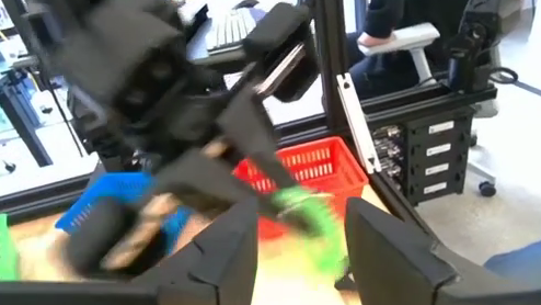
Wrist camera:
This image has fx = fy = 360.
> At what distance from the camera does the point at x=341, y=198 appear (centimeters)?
Roughly 41.1 cm.
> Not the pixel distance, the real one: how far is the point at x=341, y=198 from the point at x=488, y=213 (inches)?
Roughly 51.6 in.
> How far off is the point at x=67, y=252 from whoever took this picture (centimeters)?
Roughly 16.9 cm.
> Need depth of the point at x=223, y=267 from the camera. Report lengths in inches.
Roughly 2.5 in.
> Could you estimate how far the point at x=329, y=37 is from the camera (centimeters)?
Roughly 49.9 cm.
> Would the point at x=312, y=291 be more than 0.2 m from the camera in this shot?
Yes.
